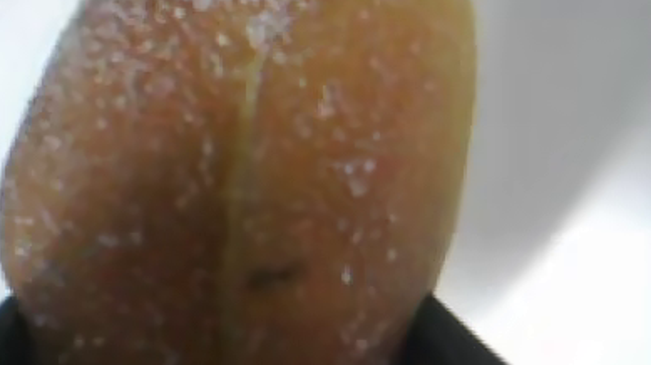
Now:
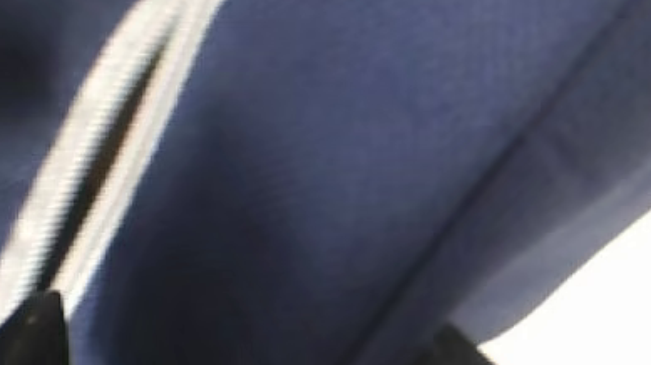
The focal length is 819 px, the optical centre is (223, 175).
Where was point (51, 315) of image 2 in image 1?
on the gripper
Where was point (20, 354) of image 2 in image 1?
on the gripper
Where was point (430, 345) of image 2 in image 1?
on the gripper
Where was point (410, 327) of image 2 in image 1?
on the gripper
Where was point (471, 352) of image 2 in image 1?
on the gripper
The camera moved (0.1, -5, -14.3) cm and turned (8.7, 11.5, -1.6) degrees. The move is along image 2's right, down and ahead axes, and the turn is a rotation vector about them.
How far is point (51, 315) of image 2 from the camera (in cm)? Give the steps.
Same point in image 1: it moves with the camera, so can't triangulate
Depth ≈ 10.9 cm
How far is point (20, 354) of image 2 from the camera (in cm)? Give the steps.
Same point in image 1: it moves with the camera, so can't triangulate
Depth ≈ 9.7 cm
